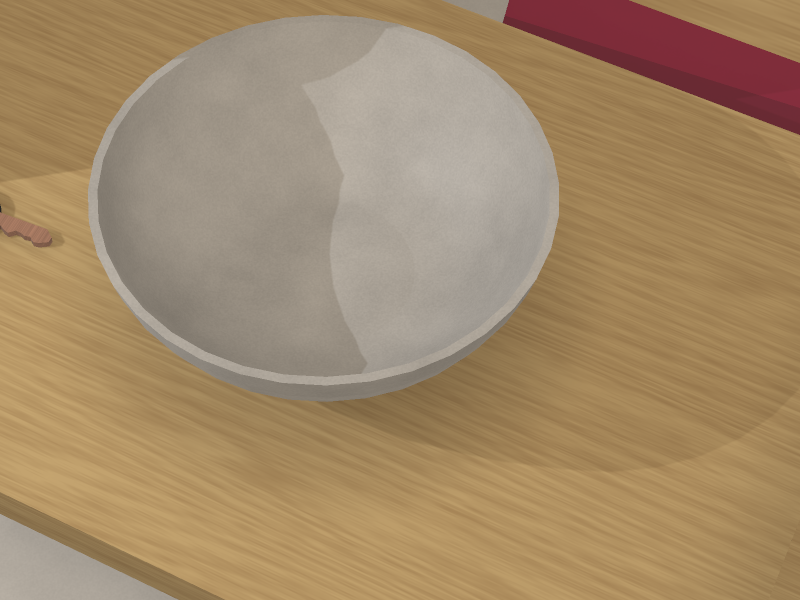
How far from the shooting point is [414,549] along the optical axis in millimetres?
589

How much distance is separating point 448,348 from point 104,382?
0.122m

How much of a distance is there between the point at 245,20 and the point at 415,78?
0.302 ft

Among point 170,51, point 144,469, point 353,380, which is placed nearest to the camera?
point 353,380

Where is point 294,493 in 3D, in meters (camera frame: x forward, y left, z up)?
(0.599, 0.033, -0.061)

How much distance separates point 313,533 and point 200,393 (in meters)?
0.063

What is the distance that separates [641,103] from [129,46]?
18.9 centimetres

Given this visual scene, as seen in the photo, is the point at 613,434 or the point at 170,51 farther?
the point at 170,51

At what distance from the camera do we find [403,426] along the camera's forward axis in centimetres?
61.4

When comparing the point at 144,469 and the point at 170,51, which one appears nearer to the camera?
the point at 144,469

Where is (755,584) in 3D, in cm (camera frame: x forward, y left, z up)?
(58.4, -10.8, -8.7)

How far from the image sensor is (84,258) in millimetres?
651

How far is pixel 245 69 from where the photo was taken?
2.143 feet

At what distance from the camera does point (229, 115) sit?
0.657 metres

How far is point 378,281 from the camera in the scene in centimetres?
64.2

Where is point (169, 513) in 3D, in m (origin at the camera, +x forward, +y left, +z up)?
(0.595, 0.072, -0.066)

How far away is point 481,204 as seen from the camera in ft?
2.116

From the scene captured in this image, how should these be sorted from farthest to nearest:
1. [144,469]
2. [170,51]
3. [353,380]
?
[170,51], [144,469], [353,380]

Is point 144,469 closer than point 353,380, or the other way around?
point 353,380

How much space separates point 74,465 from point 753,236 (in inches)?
9.57

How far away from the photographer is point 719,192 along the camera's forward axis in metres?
0.672

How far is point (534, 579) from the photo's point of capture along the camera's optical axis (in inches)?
22.98

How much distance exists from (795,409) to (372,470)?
0.456 feet
